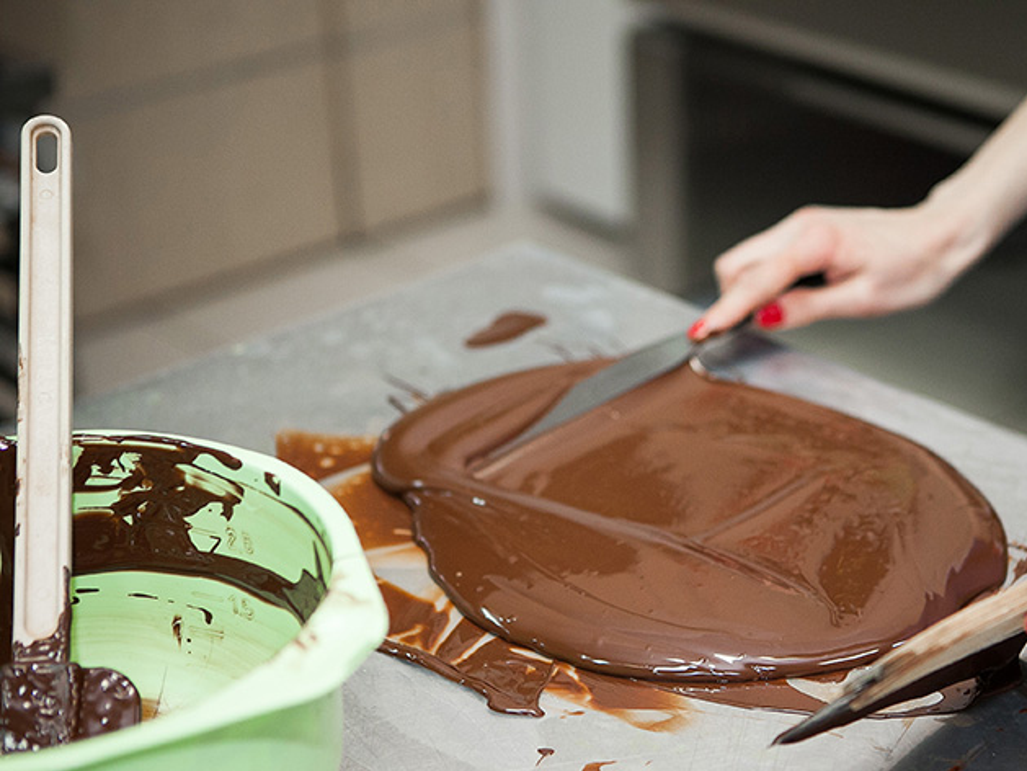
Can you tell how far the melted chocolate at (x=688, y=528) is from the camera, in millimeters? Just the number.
1042
